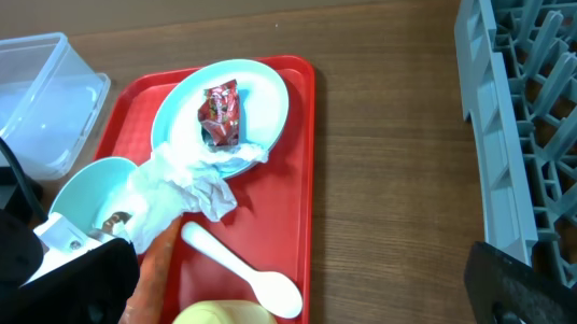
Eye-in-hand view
Of the two candidates, the light blue bowl at (97,183) and the white spoon at (276,291), the one nearest the TCP is the white spoon.
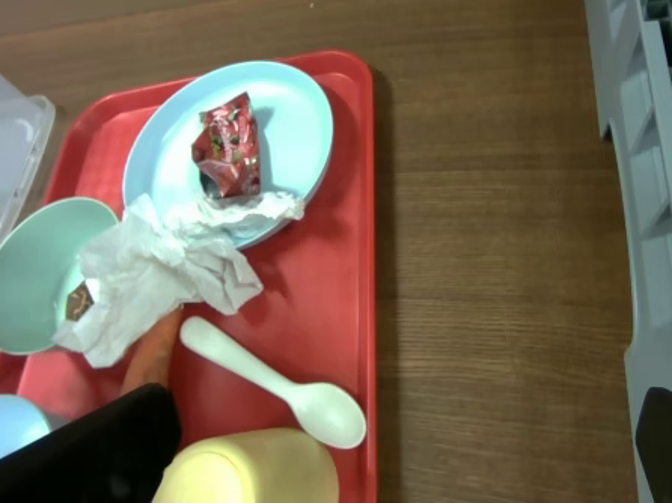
Of the two candidates, the pale green bowl at (32,277) and the light blue bowl at (2,422), the one nearest the TCP is the light blue bowl.
